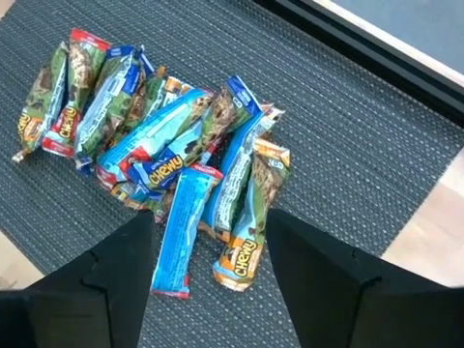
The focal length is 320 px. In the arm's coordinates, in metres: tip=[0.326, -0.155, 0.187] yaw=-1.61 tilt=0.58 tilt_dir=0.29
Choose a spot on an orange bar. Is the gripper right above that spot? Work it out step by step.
Orange bar: at (243, 256)
Going straight down, the gripper lands at: (239, 229)
Offset right in the image ≈ 0.002 m
Offset up in the image ≈ -0.024 m
Image right, in the arm's axes = (cos(yaw), sin(yaw)) = (cos(-1.61), sin(-1.61)) = (-0.039, -0.999)
Image up, in the arm's axes = (-sin(yaw), cos(yaw)) = (0.999, -0.039)
Move = offset right · image right + offset up · image up = 0.002 · (-0.039, -0.999) + (-0.024) · (0.999, -0.039) = (-0.024, -0.001) m
Target = tip + move = (0.326, -0.155) + (-0.024, -0.001) = (0.302, -0.156) m
Distance to move = √((-0.024)² + (-0.001)²) = 0.024 m
Lined up (within 0.02 m)? 0.024 ≥ 0.02, so no
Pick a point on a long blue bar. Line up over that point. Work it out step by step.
Long blue bar: at (170, 136)
Going straight down, the gripper lands at: (239, 229)
Offset right in the image ≈ -0.057 m
Offset up in the image ≈ 0.081 m
Image right, in the arm's axes = (cos(yaw), sin(yaw)) = (cos(-1.61), sin(-1.61)) = (-0.039, -0.999)
Image up, in the arm's axes = (-sin(yaw), cos(yaw)) = (0.999, -0.039)
Move = offset right · image right + offset up · image up = -0.057 · (-0.039, -0.999) + 0.081 · (0.999, -0.039) = (0.083, 0.054) m
Target = tip + move = (0.326, -0.155) + (0.083, 0.054) = (0.409, -0.101) m
Distance to move = √(0.083² + 0.054²) = 0.099 m
Already lined up (within 0.02 m)? 0.099 ≥ 0.02, so no
